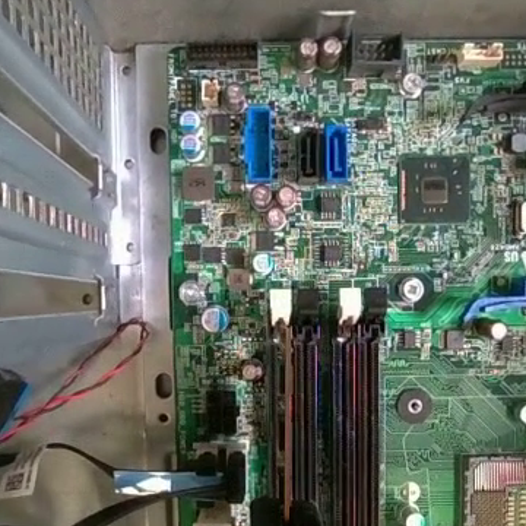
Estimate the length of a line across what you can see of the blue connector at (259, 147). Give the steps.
Actual span ≈ 2.4 cm
Edge pixels: (259, 105), (259, 181)
Span in pixels = 181 - 105 = 76 px
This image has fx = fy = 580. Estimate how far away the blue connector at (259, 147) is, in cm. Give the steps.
Depth = focal length · actual span / span in pixels = 580 · 2.4 / 76 = 18.3 cm
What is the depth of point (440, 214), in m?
0.188
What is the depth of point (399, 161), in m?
0.187
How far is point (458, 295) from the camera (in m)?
0.191
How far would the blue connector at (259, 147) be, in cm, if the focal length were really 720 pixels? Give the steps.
Depth = focal length · actual span / span in pixels = 720 · 2.4 / 76 = 22.7 cm
